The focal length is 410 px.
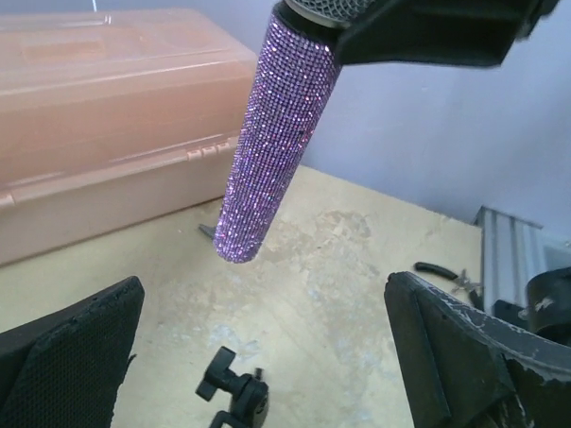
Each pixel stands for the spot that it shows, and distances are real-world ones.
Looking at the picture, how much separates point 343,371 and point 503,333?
0.37m

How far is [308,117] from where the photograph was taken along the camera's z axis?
20.4 cm

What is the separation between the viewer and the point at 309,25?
172 millimetres

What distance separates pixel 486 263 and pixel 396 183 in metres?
0.20

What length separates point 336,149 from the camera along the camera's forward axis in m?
0.70

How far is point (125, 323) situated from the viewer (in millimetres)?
131

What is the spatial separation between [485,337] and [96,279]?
1.542ft

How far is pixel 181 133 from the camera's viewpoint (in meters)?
0.48

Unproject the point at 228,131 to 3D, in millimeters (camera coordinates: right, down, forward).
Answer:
(-72, -104, 516)

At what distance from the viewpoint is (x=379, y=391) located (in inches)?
16.56

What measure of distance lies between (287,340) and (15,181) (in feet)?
1.06

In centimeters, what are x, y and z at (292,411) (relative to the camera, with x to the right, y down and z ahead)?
(0.7, 19.3, 39.5)

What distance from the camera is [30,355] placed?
82 mm

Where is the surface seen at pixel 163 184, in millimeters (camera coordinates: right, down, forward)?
(-153, -37, 508)

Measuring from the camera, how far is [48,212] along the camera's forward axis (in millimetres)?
442

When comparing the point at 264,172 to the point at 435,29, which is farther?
the point at 264,172

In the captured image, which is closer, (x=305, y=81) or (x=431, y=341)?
(x=431, y=341)

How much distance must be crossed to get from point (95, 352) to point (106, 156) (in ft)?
1.23

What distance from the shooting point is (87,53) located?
428 millimetres

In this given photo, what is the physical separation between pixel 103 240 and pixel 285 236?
9.34 inches

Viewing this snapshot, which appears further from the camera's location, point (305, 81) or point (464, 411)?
point (305, 81)

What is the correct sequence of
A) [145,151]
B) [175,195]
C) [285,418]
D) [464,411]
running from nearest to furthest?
[464,411] → [285,418] → [145,151] → [175,195]

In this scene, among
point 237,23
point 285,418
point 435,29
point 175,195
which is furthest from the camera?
point 237,23
